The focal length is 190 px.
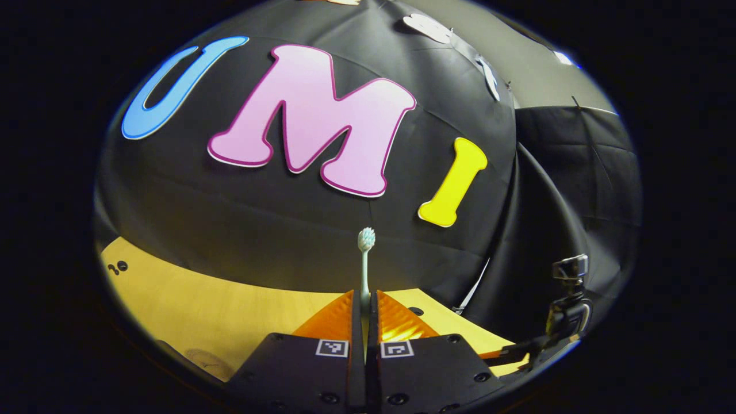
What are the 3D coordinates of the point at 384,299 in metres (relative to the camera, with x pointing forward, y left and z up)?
(0.119, -0.012, -0.073)

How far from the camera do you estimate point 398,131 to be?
379mm

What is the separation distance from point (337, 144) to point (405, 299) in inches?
21.94

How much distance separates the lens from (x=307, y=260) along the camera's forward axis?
41.0cm

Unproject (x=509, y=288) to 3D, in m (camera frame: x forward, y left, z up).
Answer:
(0.550, -0.611, -0.378)

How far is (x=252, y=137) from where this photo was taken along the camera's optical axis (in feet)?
0.848

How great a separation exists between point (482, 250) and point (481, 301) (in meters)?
0.262

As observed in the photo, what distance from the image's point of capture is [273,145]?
284 mm

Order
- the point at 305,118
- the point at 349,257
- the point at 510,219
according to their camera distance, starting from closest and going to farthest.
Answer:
the point at 305,118, the point at 349,257, the point at 510,219

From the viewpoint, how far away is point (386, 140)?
1.231 feet

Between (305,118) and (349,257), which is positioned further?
(349,257)

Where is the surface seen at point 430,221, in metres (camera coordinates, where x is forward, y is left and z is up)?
(0.515, -0.185, -0.033)

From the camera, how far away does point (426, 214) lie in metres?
0.498

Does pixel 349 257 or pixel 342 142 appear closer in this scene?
pixel 342 142

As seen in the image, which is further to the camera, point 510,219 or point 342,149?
point 510,219

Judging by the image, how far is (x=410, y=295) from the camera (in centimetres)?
58.0

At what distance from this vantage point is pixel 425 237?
531mm

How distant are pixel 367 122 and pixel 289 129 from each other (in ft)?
0.517

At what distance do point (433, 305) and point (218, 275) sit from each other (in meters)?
0.663

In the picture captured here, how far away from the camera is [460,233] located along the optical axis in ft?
1.953

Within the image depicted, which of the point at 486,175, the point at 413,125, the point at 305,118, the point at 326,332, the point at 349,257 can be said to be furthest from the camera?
the point at 486,175

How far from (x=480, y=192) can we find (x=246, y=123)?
0.712 metres

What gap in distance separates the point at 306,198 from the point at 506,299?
2.881 feet
